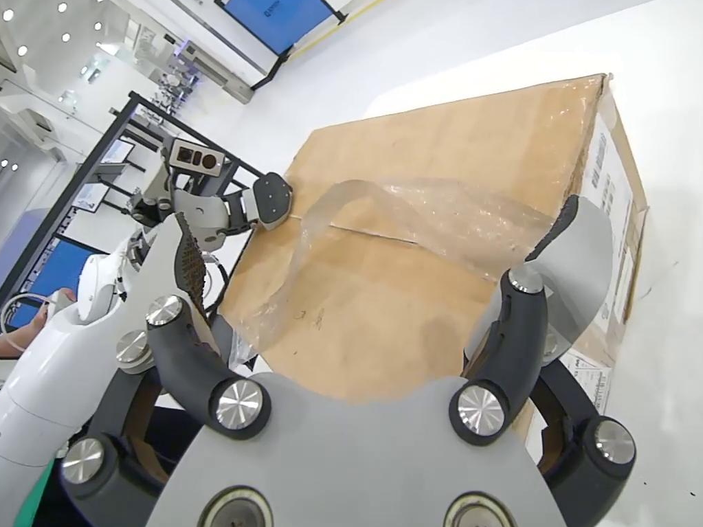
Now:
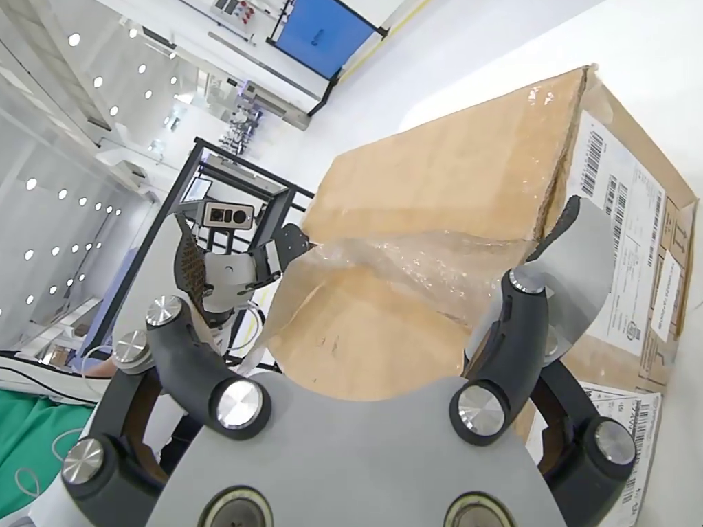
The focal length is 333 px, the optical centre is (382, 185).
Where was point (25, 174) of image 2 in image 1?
out of view
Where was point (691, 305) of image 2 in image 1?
[638, 294]
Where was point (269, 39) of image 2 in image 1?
[217, 0]
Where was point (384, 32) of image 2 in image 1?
[342, 17]
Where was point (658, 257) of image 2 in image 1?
[623, 251]
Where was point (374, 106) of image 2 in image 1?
[324, 90]
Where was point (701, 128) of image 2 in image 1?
[655, 148]
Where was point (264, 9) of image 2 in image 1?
out of view
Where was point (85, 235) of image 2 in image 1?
out of view
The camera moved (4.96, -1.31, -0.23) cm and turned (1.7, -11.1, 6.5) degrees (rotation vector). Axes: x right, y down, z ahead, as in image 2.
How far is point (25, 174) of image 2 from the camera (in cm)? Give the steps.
Same point in image 1: out of view, so can't triangulate
Depth by eye: about 400.6 cm
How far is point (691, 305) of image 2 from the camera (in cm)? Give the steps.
Same point in image 1: (638, 294)
Lens distortion: too large to triangulate
Depth by eye: about 20.8 cm
